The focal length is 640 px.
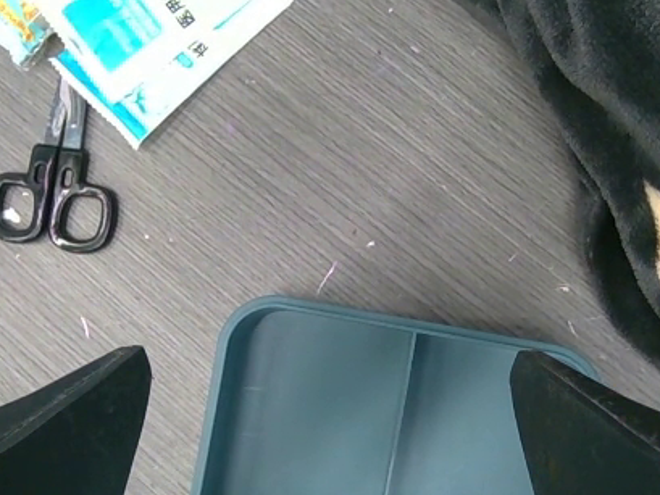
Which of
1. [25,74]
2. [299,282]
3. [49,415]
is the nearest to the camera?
[49,415]

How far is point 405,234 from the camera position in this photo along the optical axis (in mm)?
284

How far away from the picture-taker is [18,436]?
0.091m

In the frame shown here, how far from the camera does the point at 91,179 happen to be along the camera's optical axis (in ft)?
0.981

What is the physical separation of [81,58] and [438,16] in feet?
0.530

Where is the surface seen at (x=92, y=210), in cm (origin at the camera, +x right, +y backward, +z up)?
(-11.0, -29.7, 1.7)

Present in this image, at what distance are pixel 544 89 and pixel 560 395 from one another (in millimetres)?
163

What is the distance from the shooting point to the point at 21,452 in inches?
3.55

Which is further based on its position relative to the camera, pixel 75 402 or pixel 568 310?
pixel 568 310

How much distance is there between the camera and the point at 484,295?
278 millimetres

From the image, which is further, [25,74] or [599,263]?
[25,74]

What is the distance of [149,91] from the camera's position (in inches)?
11.51

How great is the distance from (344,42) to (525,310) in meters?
0.146

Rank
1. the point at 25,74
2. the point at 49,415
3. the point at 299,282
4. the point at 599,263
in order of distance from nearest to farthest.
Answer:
the point at 49,415
the point at 599,263
the point at 299,282
the point at 25,74

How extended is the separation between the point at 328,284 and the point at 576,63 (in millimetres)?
134

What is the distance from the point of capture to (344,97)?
11.54 inches

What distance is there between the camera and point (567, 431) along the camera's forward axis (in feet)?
0.369

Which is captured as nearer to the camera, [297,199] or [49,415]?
[49,415]

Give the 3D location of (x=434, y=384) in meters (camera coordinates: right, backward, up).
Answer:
(0.046, -0.275, -0.060)

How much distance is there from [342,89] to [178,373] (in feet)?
0.490

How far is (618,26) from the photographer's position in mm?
200

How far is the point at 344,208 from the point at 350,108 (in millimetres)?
46

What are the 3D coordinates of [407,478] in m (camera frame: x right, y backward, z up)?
(0.034, -0.271, -0.101)
